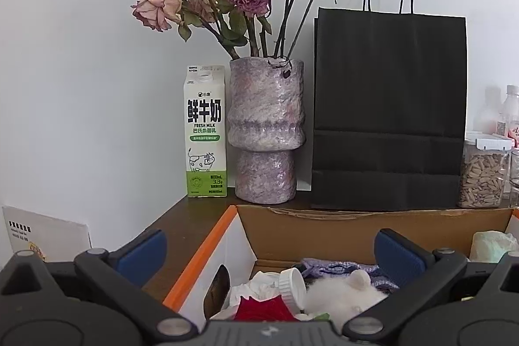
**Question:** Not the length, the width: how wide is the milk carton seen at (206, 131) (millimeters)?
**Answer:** 72

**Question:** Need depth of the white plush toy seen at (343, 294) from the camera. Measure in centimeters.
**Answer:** 18.3

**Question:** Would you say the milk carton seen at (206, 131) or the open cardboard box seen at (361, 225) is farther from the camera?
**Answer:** milk carton

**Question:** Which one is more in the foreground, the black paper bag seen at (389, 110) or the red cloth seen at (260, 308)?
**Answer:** red cloth

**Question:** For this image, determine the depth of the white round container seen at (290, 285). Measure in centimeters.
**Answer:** 19.5

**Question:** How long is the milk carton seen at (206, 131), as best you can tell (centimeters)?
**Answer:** 23.8

